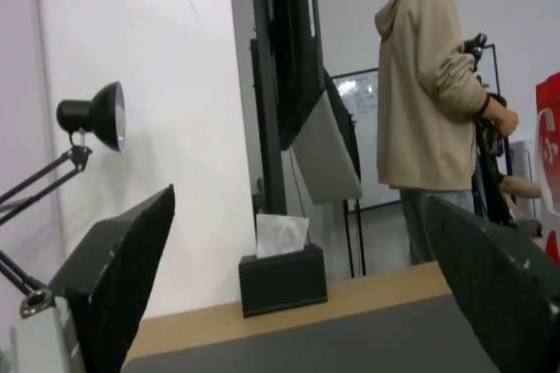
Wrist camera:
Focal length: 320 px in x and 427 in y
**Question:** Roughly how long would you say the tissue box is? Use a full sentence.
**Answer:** Judging from the image, the tissue box is about 197 millimetres long.

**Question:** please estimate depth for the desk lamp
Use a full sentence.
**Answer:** The camera's distance to the desk lamp comes out to 716 millimetres.

